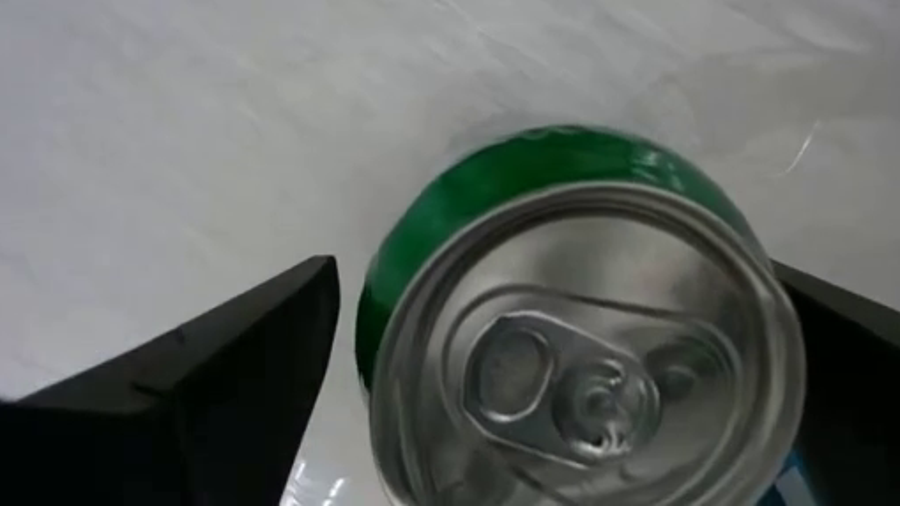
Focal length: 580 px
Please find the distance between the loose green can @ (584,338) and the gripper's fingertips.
Looks like 3.0 cm.
